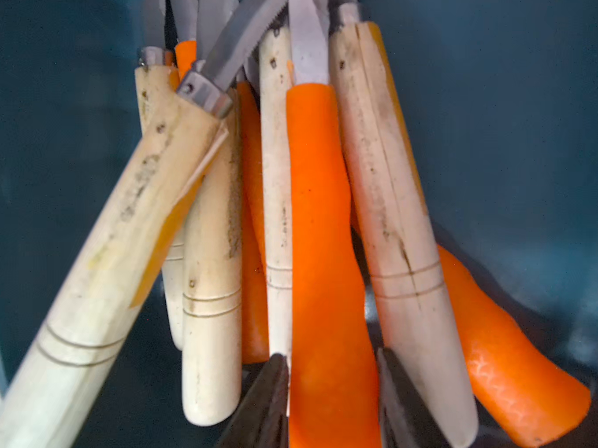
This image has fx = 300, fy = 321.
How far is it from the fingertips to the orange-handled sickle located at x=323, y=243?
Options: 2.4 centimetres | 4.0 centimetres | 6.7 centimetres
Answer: 4.0 centimetres
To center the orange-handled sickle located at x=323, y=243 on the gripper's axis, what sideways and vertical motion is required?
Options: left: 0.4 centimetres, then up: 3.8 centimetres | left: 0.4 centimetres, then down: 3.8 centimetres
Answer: left: 0.4 centimetres, then up: 3.8 centimetres
